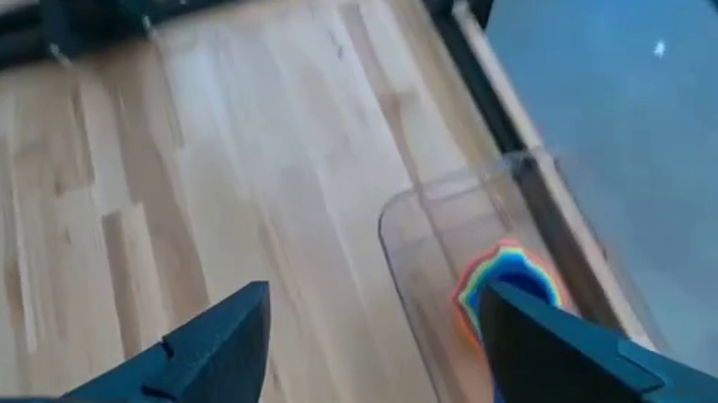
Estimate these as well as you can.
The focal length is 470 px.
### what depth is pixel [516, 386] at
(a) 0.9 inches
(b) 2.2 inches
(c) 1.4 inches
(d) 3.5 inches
d

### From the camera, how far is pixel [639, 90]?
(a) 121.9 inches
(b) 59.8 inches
b

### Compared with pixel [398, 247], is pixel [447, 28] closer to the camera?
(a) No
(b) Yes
a

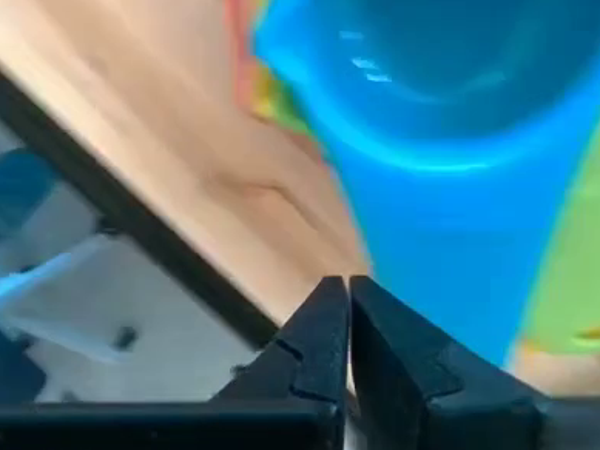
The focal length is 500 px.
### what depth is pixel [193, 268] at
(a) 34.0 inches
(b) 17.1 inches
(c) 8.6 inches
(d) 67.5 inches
c

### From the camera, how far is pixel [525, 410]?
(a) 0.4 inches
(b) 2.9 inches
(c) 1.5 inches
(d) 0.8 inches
c

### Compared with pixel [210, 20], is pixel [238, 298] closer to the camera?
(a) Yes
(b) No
b

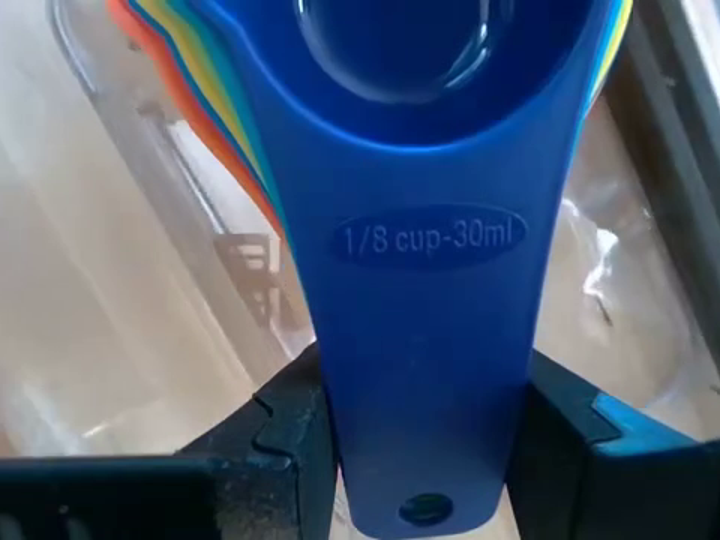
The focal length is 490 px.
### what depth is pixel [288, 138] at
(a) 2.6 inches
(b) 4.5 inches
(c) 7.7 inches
a

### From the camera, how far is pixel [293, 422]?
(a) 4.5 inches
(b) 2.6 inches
b

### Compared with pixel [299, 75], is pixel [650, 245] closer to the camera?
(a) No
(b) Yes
a

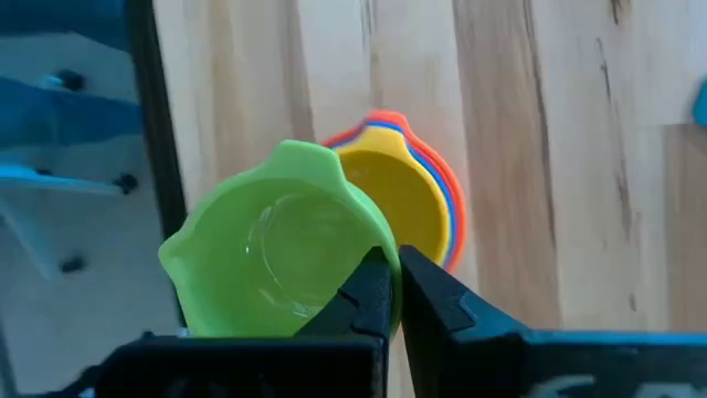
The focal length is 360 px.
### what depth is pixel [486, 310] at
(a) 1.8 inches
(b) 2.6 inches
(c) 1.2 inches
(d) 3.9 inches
b

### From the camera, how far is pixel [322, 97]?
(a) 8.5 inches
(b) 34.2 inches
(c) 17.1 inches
a

